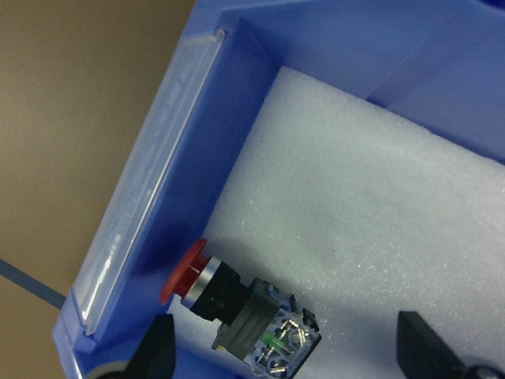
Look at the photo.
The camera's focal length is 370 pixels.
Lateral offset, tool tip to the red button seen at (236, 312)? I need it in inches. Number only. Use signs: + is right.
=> -0.9
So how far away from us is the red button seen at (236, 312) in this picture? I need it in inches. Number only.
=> 7.2
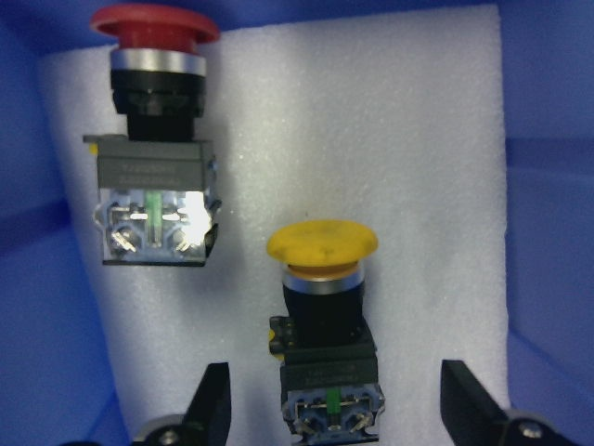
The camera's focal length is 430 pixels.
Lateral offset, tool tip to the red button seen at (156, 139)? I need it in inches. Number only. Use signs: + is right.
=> -2.3
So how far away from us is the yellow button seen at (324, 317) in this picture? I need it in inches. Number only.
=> 6.0
